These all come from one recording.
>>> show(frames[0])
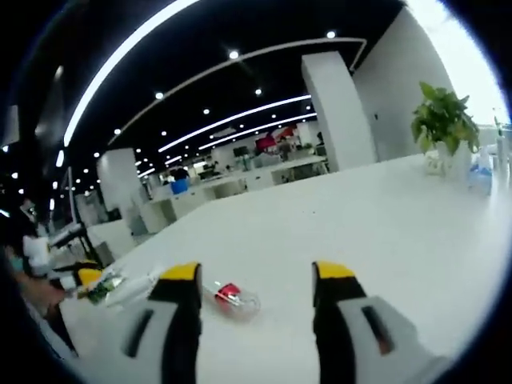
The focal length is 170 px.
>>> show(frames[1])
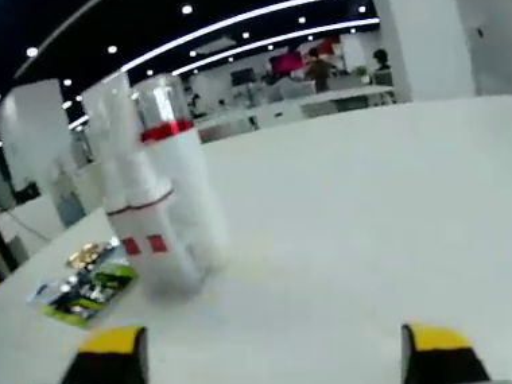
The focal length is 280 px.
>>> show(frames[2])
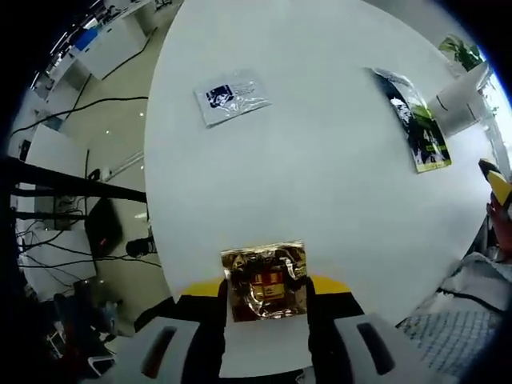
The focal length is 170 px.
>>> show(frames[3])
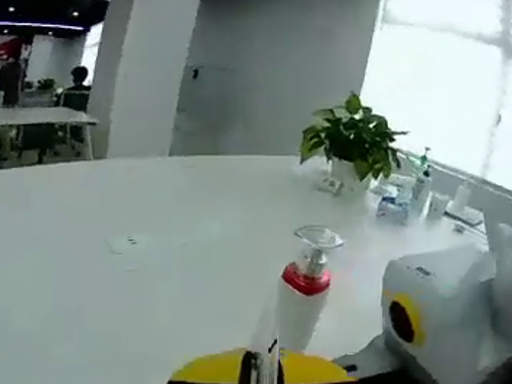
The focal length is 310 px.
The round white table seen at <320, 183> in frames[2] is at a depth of thirteen centimetres.
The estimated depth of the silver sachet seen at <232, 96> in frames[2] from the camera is thirteen centimetres.
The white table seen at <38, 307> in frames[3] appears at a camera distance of twenty-nine centimetres.
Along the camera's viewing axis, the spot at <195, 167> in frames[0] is four hundred seventy-three centimetres out.
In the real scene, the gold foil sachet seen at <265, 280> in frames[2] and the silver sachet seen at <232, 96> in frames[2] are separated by sixteen centimetres, point to point.
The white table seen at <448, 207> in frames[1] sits twenty-two centimetres from the camera.
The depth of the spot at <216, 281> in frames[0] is twenty-eight centimetres.
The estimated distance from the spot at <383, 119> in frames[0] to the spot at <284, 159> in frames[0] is two hundred twenty-eight centimetres.
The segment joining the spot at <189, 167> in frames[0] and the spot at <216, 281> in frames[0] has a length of four hundred ninety-two centimetres.
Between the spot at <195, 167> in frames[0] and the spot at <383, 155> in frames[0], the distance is four hundred seventy-six centimetres.
